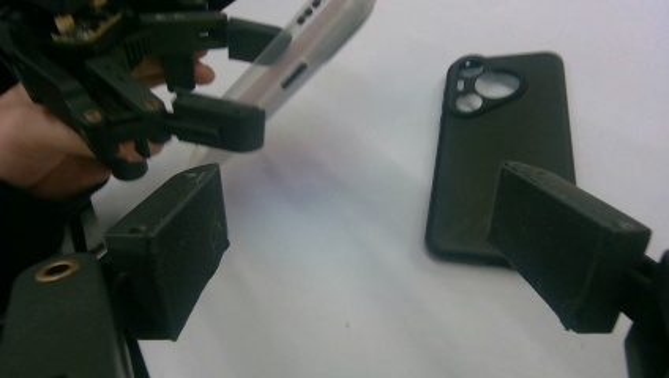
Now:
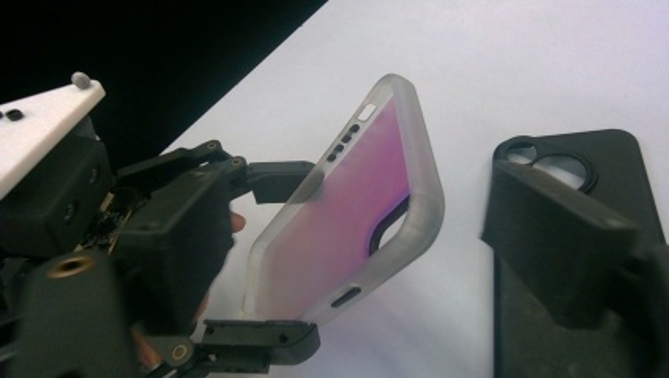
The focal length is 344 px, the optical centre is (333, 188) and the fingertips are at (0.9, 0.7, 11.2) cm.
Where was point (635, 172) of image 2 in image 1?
[557, 85]
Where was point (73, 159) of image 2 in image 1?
out of view
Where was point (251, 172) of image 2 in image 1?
[230, 22]
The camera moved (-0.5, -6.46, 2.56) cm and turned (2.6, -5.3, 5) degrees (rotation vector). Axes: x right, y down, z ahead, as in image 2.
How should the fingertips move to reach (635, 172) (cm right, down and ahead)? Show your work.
Match in image 1: (557, 85)
Lens distortion: small
Corrected for the turn = (557, 85) rotated by (-2.6, 5.3, -5) degrees = (592, 74)
Parallax in y = 74 - 172 = -98 px
Pixels from centre = 74 - 188 = -114 px
Depth = (focal length * move down - pixels from centre * move ahead) / parallax = (344 * (-6.46) - (-114) * 2.56) / (-98) = (-2222.24 - (-291.84)) / (-98) = -1930.4 / (-98) = 19.7 cm
Right of the camera = (x - centre x) * depth / focal length = (635 - 333) * 19.7 / 344 = 17.3 cm
Down from the camera = (y - centre y) * depth / focal length = (172 - 188) * 19.7 / 344 = -0.9 cm
Offset = (right, down, depth) - fingertips = (17.3, -0.9, 19.7) - (0.9, 0.7, 11.2) = (16.4, -1.6, 8.5) cm
Would closing now pinch that exact spot? no
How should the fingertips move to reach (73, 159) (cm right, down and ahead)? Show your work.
Match in image 1: out of view, so can't triangulate
Depth ≈ 13.1 cm
Right of the camera = (x - centre x) * depth / focal length = (73 - 333) * 13.1 / 344 = -9.9 cm
Down from the camera = (y - centre y) * depth / focal length = (159 - 188) * 13.1 / 344 = -1.1 cm
Offset = (right, down, depth) - fingertips = (-9.9, -1.1, 13.1) - (0.9, 0.7, 11.2) = (-10.8, -1.8, 1.9) cm
Would closing now pinch that exact spot? no
